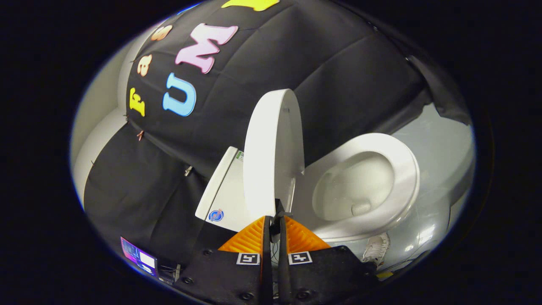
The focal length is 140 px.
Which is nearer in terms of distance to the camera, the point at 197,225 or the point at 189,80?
the point at 189,80

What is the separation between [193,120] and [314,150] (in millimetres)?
859

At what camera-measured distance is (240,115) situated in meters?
0.746

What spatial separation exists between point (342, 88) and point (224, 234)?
4.861ft

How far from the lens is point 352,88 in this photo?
502 mm

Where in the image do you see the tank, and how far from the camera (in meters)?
(224, 195), 0.447 meters

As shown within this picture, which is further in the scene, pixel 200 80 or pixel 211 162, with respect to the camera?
pixel 211 162

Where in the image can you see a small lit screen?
[142,256]

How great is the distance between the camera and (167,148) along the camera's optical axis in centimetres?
105.8

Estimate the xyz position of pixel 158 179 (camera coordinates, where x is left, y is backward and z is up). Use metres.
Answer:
(1.099, -0.949, -0.231)

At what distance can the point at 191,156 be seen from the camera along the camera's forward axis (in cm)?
110.7

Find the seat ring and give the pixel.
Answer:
(408,169)

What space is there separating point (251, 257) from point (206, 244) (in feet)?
4.089

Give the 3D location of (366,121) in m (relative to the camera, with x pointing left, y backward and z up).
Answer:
(-0.503, -0.615, 0.230)

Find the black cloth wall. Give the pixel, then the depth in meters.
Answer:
(338, 76), 0.477 meters

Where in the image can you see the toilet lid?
[271,148]

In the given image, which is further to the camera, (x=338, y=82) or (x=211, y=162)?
(x=211, y=162)

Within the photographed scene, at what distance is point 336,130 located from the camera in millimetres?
709

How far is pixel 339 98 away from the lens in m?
0.563

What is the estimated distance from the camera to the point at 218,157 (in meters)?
1.091

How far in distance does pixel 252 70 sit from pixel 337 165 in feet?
1.967

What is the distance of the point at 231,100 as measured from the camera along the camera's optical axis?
67.9 centimetres
